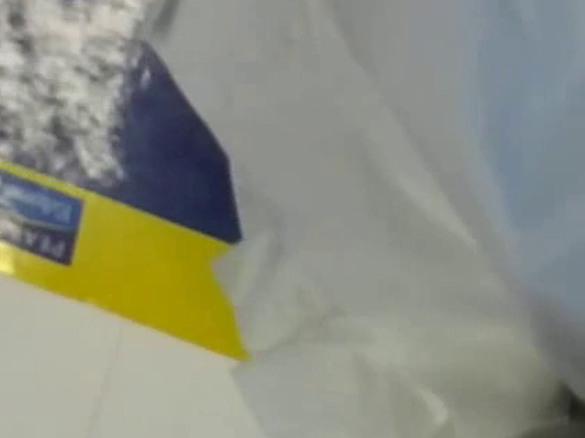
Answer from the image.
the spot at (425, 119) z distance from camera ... 136 mm
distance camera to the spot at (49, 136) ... 201 mm
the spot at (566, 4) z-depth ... 134 mm
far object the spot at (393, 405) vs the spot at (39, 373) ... The spot at (39, 373)
